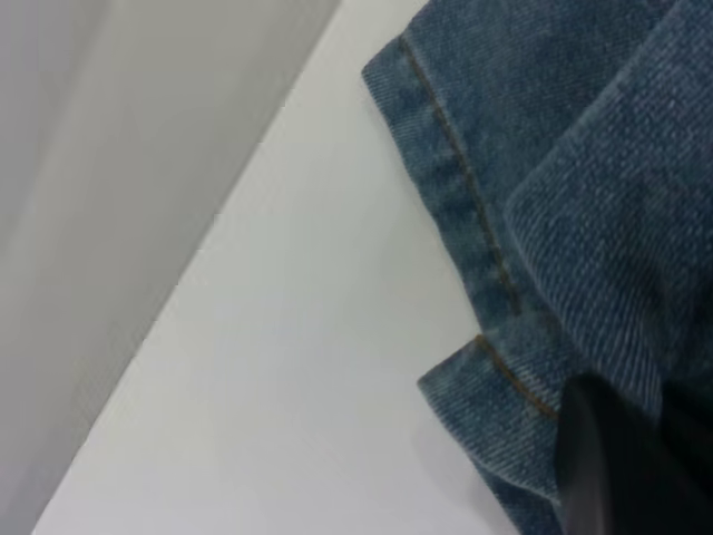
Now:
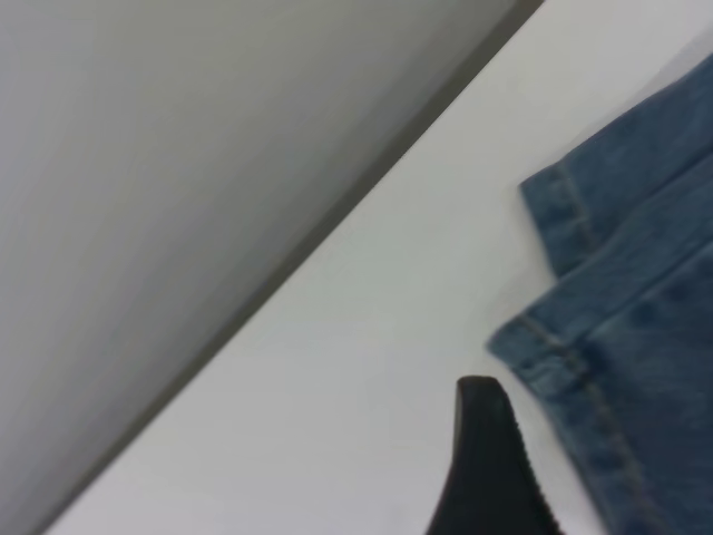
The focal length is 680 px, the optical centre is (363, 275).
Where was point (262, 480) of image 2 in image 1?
out of view
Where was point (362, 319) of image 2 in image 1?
[284, 311]
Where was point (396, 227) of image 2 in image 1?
[306, 182]
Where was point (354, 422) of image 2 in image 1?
[296, 449]
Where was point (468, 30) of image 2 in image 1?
out of view
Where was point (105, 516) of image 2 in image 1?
out of view
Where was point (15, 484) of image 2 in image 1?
out of view
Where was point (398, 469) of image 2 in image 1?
[360, 504]
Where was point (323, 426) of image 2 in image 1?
[258, 460]
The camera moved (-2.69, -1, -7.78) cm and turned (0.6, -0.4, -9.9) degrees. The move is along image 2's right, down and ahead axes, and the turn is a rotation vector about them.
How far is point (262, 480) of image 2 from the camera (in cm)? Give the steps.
In image 1: out of view, so can't triangulate
Estimated depth ≈ 32.7 cm
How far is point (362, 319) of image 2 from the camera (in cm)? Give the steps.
In image 1: (284, 311)
Lens distortion: small
Without the rotation = (284, 311) rotated by (-0.6, 0.4, 9.9) degrees = (283, 304)
Shift in x = 283 - 362 = -79 px
Pixels from centre = 283 - 363 = -80 px
Depth = (focal length × move right - pixels from centre × move ahead) / shift = (680 × (-2.69) - (-80) × (-7.78)) / (-79) = (-1829.2 - 622.4) / (-79) = -2451.6 / (-79) = 31.0 cm
